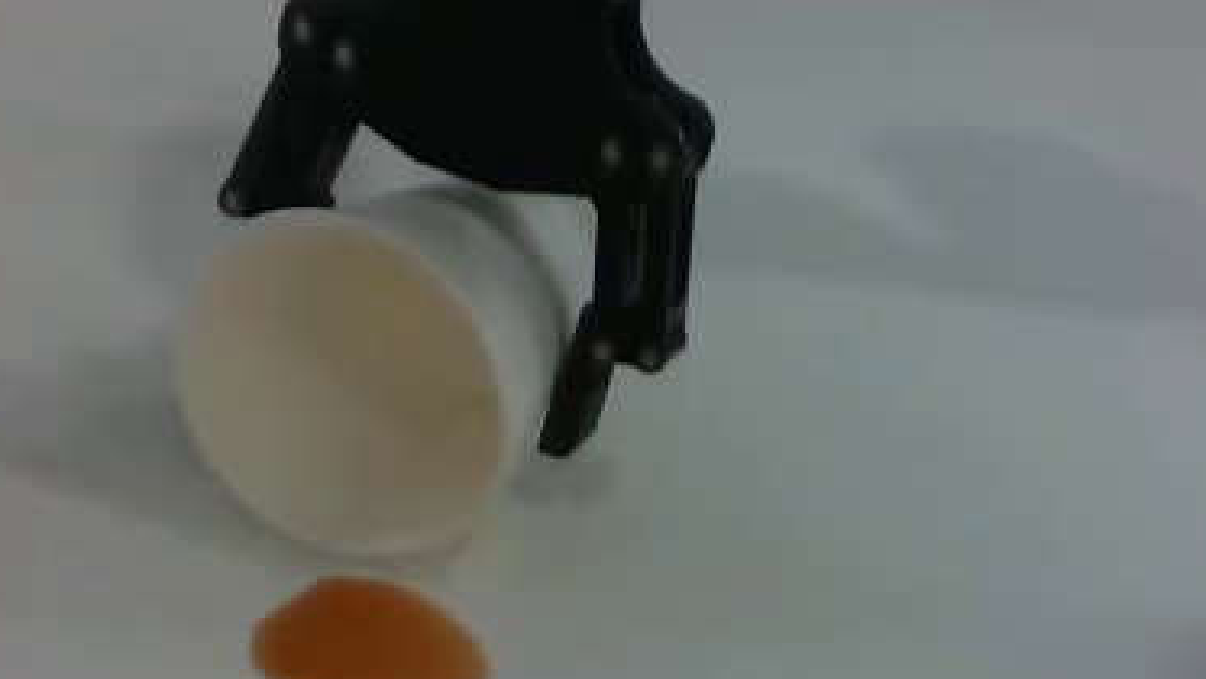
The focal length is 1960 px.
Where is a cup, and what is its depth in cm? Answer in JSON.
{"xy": [354, 386], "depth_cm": 39.8}
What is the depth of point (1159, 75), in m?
0.706
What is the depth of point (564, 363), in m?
0.419
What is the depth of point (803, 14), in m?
0.711
